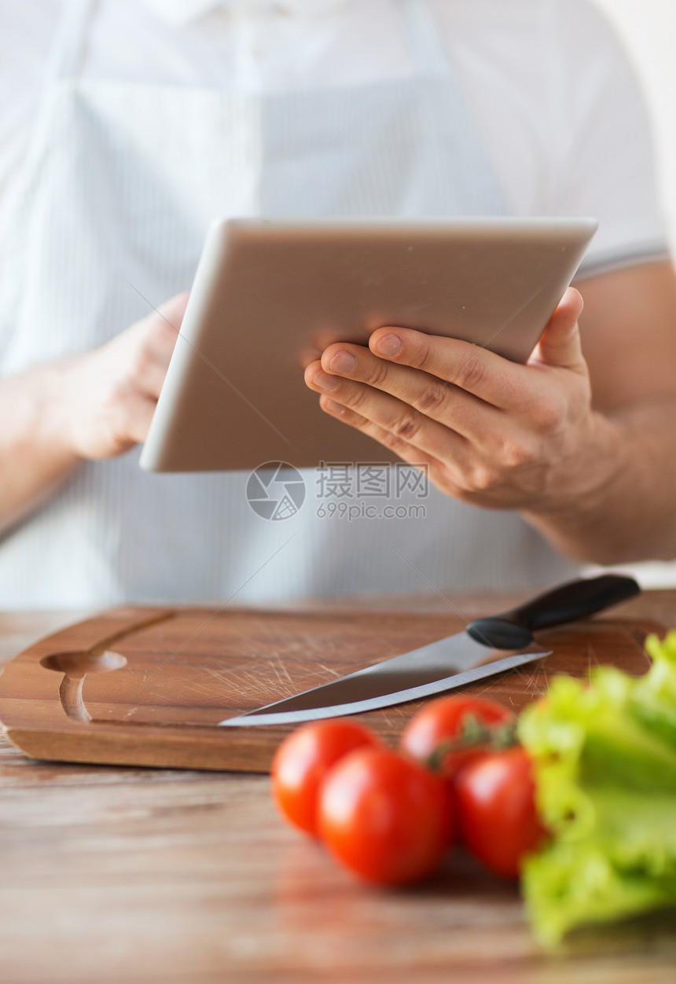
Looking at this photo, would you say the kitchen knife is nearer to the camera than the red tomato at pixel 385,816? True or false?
False
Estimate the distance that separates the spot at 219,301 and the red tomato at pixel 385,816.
About 10.9 inches
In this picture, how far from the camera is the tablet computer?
About 26.5 inches
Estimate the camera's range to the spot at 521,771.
About 20.4 inches
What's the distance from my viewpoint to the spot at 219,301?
About 26.2 inches
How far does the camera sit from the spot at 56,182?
About 40.2 inches
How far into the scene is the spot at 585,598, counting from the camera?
About 32.1 inches
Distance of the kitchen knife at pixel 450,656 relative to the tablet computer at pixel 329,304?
About 8.2 inches
